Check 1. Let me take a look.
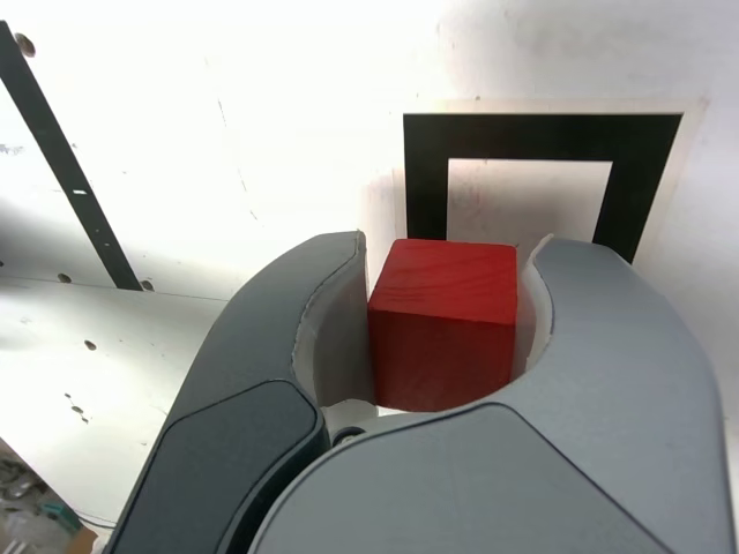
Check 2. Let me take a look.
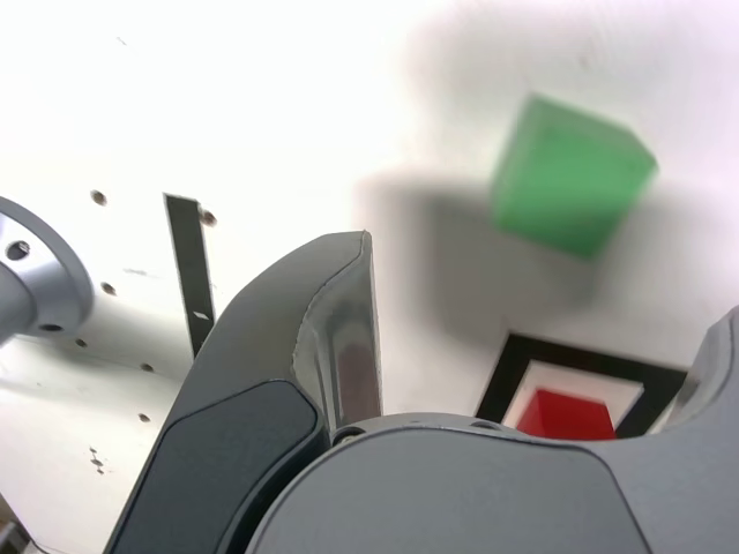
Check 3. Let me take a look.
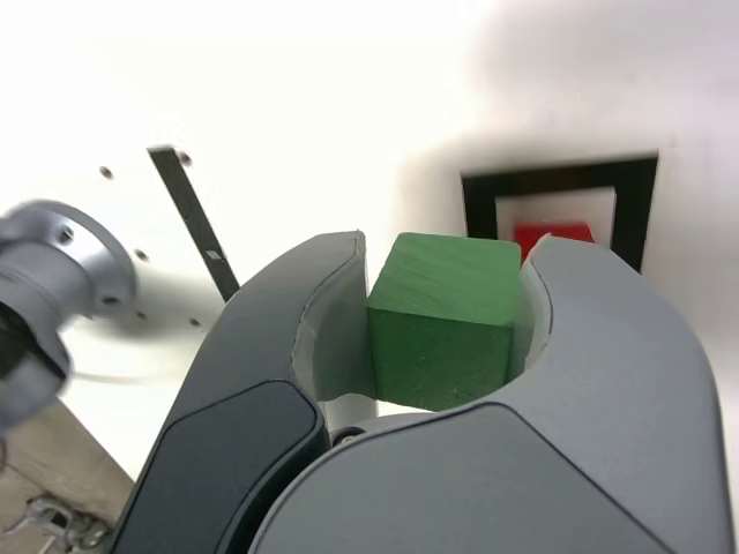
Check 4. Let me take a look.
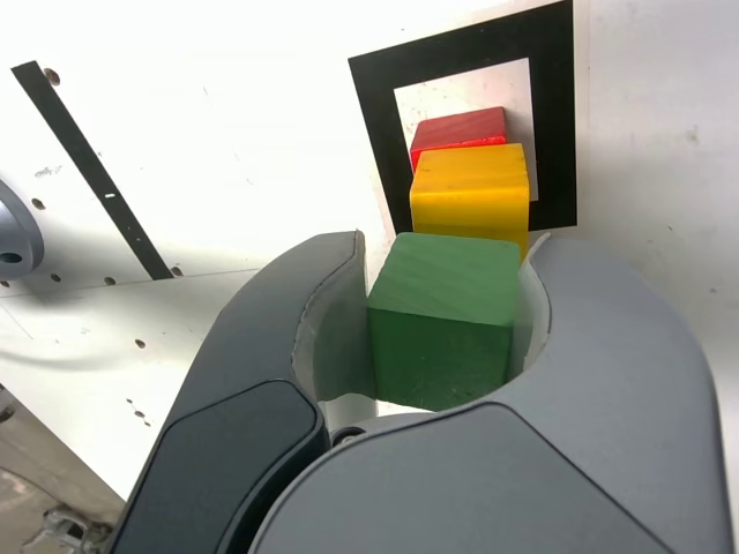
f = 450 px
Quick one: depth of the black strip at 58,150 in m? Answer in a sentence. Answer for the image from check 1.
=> The black strip at 58,150 sits about 0.23m away.
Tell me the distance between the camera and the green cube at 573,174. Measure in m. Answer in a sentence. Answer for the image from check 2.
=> That's 0.15m.
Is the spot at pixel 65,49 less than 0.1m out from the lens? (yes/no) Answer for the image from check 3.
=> No
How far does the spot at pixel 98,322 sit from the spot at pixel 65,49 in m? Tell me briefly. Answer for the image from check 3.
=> Approximately 0.24m.
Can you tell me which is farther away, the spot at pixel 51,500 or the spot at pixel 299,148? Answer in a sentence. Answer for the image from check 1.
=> The farther one is the spot at pixel 51,500.
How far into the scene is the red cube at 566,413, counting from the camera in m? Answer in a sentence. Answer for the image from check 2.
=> Its depth is about 0.25m.
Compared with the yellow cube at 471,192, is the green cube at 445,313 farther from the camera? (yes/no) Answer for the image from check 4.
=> No
